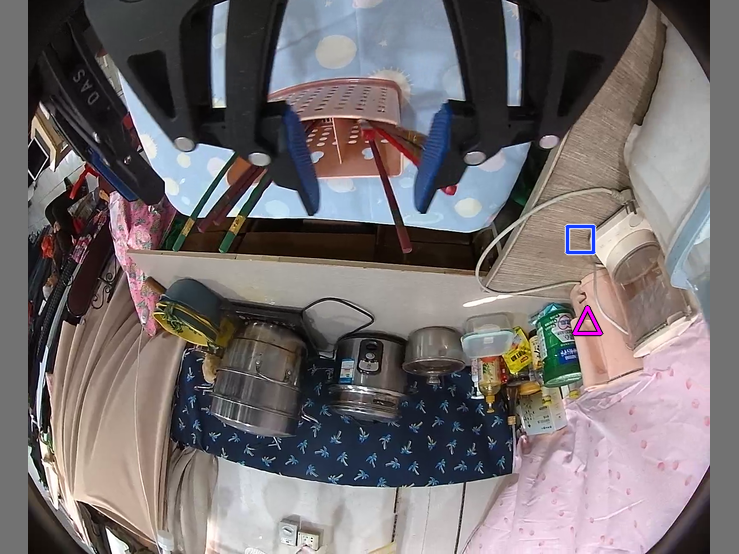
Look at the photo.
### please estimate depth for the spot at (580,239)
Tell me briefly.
353 mm.

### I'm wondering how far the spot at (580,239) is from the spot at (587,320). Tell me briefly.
That's roughly 168 mm.

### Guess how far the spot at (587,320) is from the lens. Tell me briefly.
385 mm from the camera.

